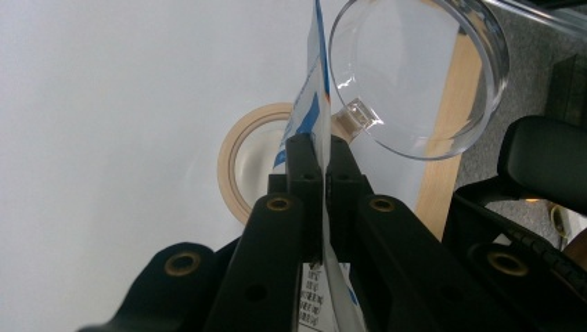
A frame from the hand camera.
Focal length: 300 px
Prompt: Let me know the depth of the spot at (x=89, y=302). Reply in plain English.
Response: Roughly 236 millimetres from the viewpoint.

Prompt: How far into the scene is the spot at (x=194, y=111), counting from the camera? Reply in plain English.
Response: Roughly 265 millimetres from the viewpoint.

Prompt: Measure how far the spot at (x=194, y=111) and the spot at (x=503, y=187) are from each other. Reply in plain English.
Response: Around 474 millimetres.

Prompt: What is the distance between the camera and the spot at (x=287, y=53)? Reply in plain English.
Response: The camera is 282 millimetres from the spot at (x=287, y=53).

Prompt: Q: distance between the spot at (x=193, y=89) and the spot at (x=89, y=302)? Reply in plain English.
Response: Approximately 193 millimetres.

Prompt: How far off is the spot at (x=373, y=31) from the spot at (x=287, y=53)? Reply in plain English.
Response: Roughly 90 millimetres.

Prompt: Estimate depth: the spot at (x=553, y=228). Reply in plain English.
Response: About 1005 millimetres.

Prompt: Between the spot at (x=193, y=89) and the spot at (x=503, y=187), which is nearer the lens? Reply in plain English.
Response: The spot at (x=193, y=89) sits closer.

